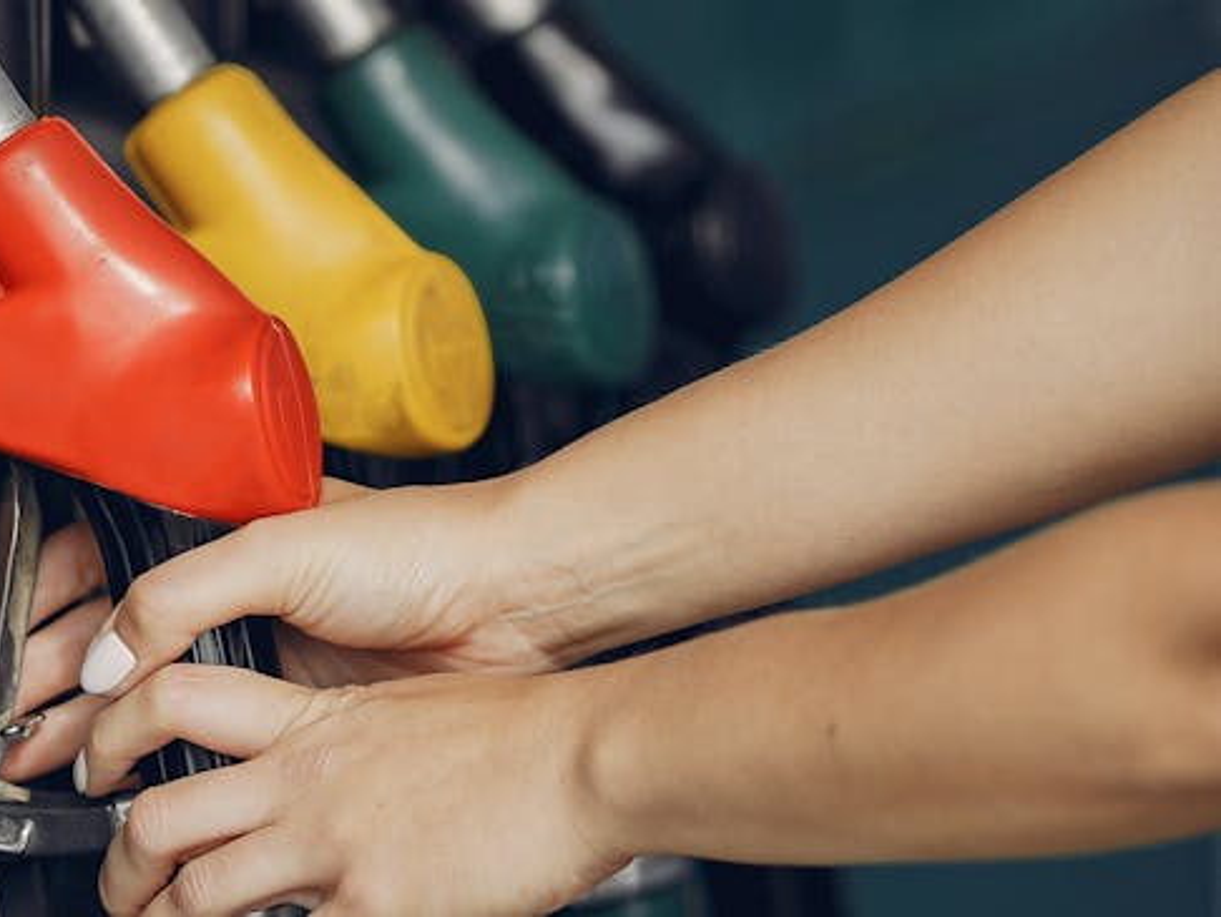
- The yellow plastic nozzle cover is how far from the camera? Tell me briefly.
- Close to 36.2 in.
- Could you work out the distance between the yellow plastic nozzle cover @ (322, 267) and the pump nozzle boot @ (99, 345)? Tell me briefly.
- It comes to 4.5 in.
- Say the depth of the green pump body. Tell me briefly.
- It's roughly 38.9 in from the lens.
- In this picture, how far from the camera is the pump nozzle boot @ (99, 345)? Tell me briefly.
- Maybe 32.6 in.
